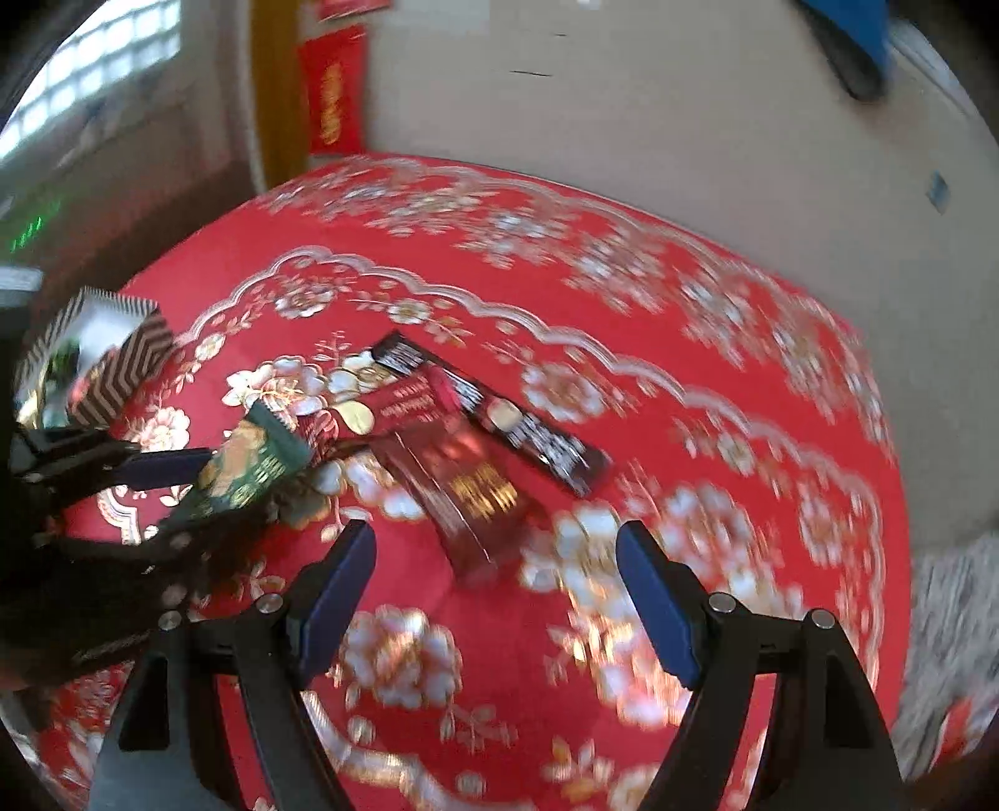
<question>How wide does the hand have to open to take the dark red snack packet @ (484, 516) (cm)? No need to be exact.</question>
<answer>4 centimetres</answer>
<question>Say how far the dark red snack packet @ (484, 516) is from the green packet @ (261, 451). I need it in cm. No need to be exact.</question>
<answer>11 centimetres</answer>
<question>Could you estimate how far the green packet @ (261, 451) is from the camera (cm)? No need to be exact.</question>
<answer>15 centimetres</answer>
